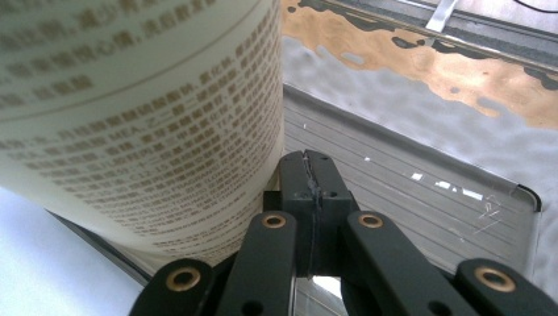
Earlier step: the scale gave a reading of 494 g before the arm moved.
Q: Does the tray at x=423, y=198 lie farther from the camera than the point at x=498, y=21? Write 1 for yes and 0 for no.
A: 0
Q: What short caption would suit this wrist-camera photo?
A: Gripper beside a printed container
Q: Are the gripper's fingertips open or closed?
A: Closed
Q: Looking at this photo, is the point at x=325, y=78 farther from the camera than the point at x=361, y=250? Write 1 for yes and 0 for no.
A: 1
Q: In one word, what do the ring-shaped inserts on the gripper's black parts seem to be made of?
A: Metal
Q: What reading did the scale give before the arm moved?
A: 494 g
